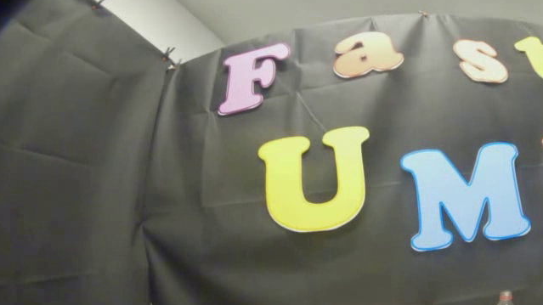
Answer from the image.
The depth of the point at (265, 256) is 753mm.
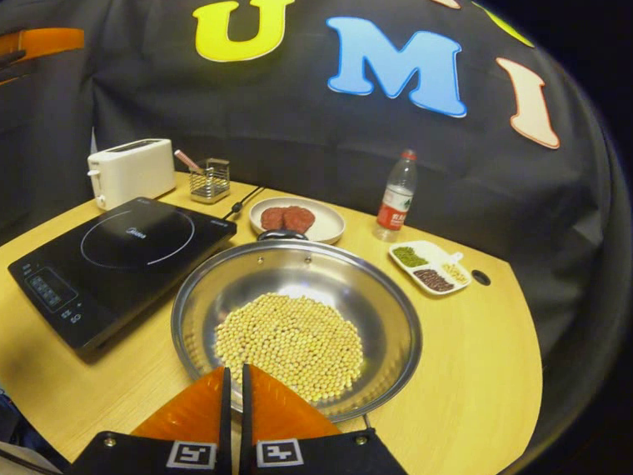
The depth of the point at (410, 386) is 274mm.
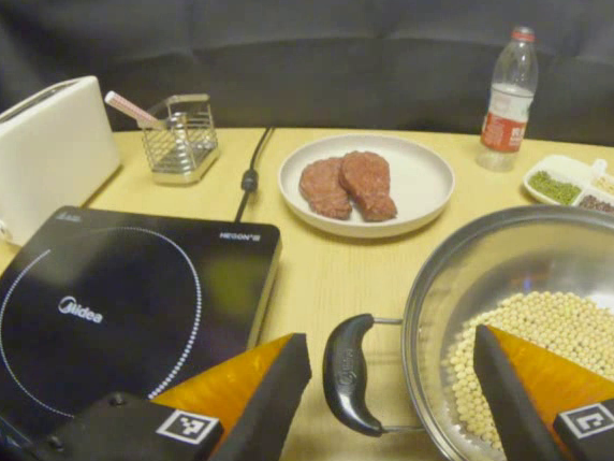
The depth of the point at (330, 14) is 426mm.
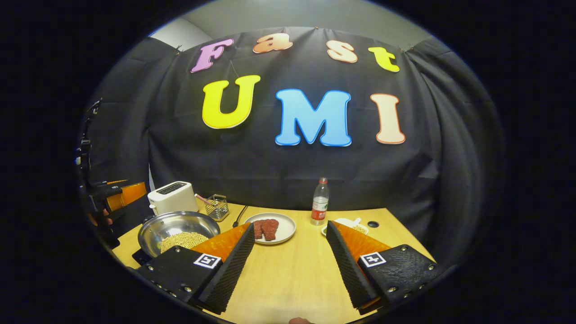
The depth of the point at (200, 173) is 673mm.
